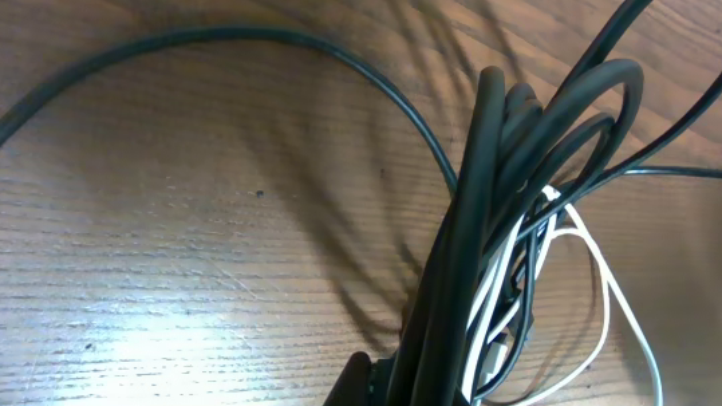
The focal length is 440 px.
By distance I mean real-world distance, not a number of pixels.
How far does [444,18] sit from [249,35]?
0.087 metres

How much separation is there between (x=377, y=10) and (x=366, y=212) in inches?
3.28

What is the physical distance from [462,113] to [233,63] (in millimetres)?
103

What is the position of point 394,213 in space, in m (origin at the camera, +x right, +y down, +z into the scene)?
(0.015, 0.005, 0.192)

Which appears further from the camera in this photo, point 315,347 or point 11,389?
point 315,347

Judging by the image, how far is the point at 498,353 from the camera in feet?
0.674

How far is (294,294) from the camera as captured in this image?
17.7 cm

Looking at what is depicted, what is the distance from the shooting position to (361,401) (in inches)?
2.71

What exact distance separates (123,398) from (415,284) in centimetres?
12.2

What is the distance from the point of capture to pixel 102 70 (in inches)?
5.66

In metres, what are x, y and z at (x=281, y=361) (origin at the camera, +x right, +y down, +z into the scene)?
(-0.032, 0.064, 0.177)

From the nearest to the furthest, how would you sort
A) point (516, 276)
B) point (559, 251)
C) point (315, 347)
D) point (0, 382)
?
point (0, 382) < point (315, 347) < point (516, 276) < point (559, 251)

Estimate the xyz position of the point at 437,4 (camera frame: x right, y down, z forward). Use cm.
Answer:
(3.4, -8.7, 19.2)

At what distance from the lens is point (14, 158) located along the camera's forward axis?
0.137m

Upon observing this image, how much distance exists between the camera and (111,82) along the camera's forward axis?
0.476 ft

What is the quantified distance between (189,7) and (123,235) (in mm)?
80

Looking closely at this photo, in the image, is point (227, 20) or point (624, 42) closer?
point (227, 20)

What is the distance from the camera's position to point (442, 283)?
0.215ft

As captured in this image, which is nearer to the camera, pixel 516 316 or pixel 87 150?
pixel 87 150

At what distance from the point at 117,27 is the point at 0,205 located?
65 mm

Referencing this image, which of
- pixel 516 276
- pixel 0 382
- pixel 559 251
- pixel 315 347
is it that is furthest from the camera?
pixel 559 251

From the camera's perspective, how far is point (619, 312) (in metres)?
0.269

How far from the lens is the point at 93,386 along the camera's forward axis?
0.493 ft
